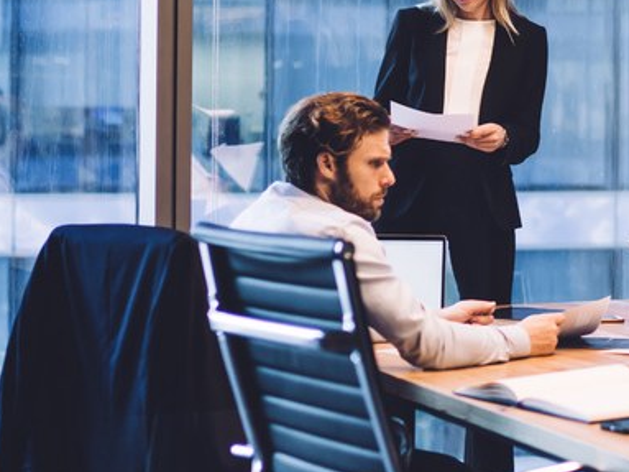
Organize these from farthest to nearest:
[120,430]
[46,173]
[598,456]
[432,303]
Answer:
[46,173]
[432,303]
[120,430]
[598,456]

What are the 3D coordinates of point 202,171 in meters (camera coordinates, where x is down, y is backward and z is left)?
(-0.17, -4.44, 0.28)

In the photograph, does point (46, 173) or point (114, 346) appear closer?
point (114, 346)

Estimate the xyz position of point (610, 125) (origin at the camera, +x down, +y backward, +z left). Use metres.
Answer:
(-0.33, -4.90, -0.87)

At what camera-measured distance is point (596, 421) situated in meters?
2.40

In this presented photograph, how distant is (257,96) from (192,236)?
5.91ft

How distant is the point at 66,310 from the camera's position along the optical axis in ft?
10.4

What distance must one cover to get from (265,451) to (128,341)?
1.33 ft

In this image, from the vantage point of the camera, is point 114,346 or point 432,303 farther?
point 432,303

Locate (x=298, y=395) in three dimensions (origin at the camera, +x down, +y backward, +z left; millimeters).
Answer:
(237, -2527, 23)

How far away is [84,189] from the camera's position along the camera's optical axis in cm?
451

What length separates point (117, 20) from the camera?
177 inches

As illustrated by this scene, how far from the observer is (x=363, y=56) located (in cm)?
461

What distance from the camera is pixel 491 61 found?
4137 mm

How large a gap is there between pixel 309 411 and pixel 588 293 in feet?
8.28

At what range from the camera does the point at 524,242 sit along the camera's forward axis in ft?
15.9

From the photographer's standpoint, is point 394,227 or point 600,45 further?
point 600,45

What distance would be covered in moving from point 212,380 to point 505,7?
5.32 ft

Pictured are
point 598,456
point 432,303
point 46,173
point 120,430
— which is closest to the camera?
point 598,456

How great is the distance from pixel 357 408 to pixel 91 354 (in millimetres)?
834

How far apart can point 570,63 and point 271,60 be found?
3.02 feet

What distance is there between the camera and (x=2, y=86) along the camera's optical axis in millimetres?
4444

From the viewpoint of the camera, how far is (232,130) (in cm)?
448
